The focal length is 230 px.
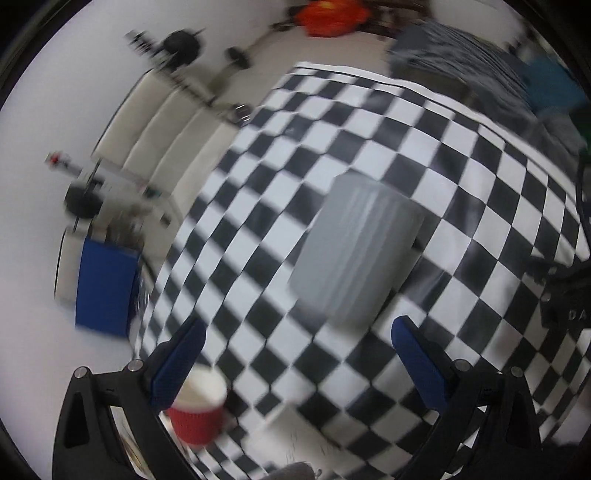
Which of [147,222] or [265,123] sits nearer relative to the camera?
[265,123]

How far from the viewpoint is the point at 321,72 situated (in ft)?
0.949

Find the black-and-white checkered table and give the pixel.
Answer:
[480, 177]

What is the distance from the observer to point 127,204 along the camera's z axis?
1644 millimetres

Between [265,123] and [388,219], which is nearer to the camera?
[388,219]

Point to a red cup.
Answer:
[198, 417]

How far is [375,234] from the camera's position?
0.521 ft

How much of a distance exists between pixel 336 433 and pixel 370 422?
0.136ft

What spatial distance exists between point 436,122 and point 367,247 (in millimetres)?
200

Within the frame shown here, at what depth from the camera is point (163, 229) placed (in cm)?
151.3

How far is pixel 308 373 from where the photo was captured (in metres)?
0.217

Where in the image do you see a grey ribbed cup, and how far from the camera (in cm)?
(355, 247), 16.3 cm

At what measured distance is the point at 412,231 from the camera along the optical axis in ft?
0.544

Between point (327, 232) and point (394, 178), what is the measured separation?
0.368 ft

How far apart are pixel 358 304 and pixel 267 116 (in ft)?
0.997

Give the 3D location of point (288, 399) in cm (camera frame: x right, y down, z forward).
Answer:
(-1.0, 17.1, 21.8)

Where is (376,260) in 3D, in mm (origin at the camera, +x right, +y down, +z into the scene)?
(60, 8, 163)

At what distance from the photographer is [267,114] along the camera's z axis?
31.0 centimetres

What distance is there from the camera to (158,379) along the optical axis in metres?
0.066

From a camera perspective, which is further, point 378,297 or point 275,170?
point 275,170
